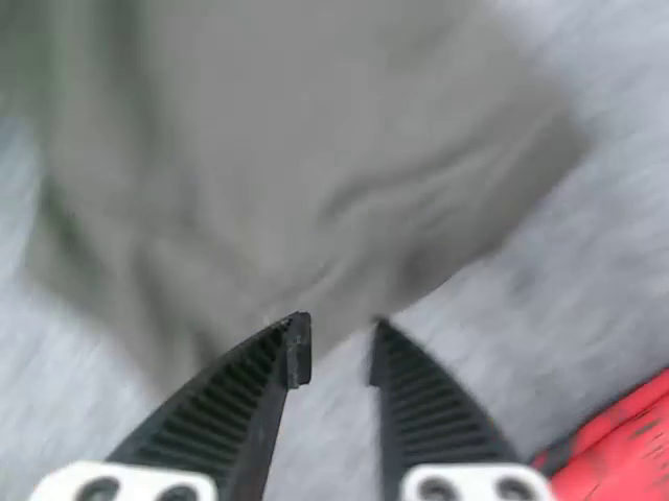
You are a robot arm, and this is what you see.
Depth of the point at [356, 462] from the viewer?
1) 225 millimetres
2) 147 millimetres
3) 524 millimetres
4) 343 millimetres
1)
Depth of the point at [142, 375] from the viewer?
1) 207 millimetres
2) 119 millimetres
1)
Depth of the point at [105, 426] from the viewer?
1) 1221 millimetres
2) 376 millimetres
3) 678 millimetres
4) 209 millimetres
4)
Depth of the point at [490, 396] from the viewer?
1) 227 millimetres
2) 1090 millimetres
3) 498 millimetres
1)
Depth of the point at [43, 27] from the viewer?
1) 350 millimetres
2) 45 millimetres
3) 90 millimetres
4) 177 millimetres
4)
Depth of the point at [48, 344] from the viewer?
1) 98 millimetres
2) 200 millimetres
2)
